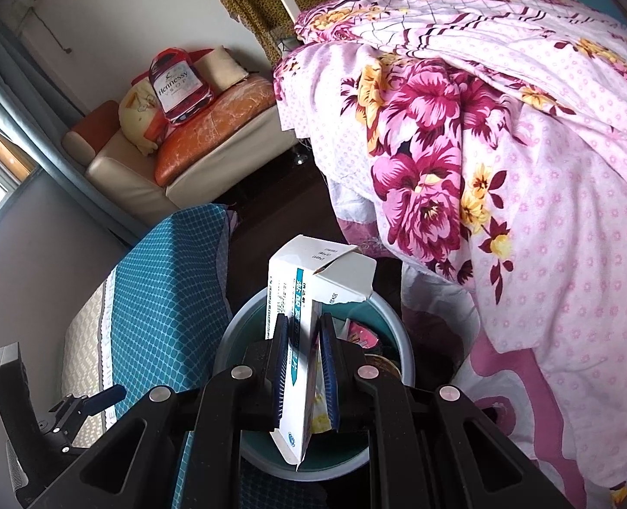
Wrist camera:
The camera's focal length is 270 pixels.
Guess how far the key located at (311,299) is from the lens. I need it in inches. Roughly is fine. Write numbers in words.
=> not in this picture
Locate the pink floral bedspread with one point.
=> (503,172)
